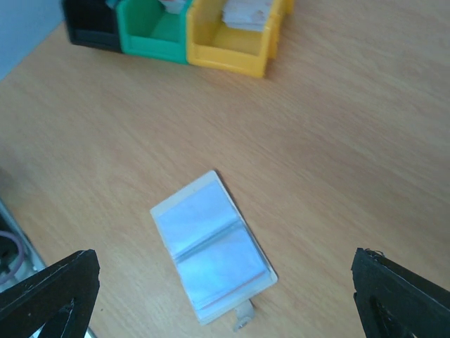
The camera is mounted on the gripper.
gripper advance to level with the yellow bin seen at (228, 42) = 41 centimetres
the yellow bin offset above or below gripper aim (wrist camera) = 6 centimetres up
